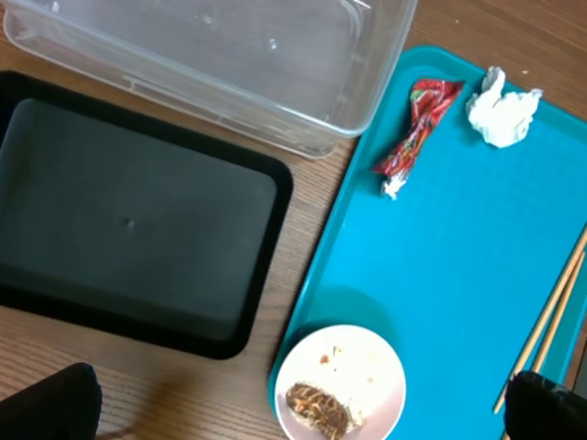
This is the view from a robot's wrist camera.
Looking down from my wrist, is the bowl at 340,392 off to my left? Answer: No
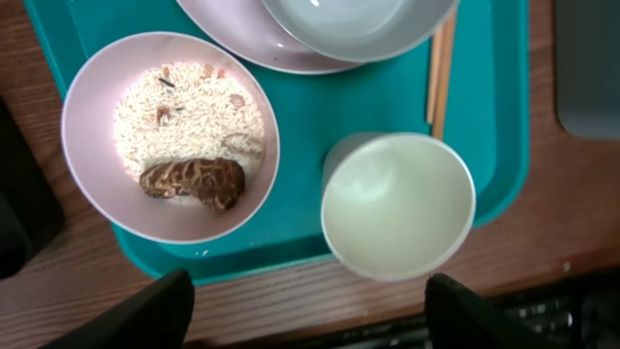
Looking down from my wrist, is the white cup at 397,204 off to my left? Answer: No
